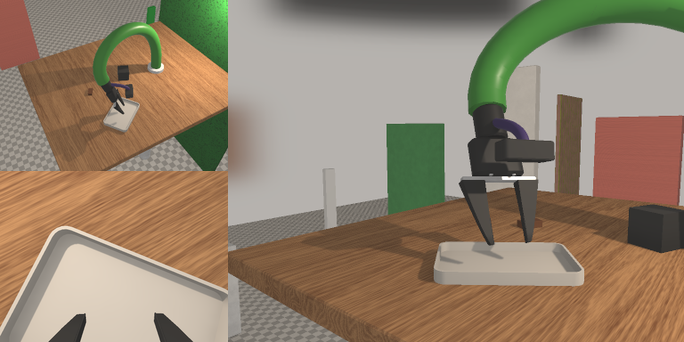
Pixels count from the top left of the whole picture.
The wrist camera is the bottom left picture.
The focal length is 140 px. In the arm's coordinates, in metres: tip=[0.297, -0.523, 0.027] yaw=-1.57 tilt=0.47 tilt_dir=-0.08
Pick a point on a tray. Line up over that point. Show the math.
Tray: at (112, 295)
Where the gripper would land: (118, 309)
Gap right in the picture ≈ -0.006 m
Gap up in the picture ≈ 0.012 m
Picture right, in the arm's axes = (cos(yaw), sin(yaw)) = (cos(-1.57), sin(-1.57)) = (0.001, -1.000)
Picture up, in the arm's axes = (-sin(yaw), cos(yaw)) = (1.000, 0.001)
Move = gap right × picture right + gap up × picture up = -0.006 × (0.001, -1.000) + 0.012 × (1.000, 0.001) = (0.012, 0.006) m
Target = tip + move = (0.297, -0.523) + (0.012, 0.006) = (0.309, -0.517) m
Length of the move = √(0.012² + 0.006²) = 0.013 m
Already lined up (within 0.02 m)? 0.013 < 0.02, so yes
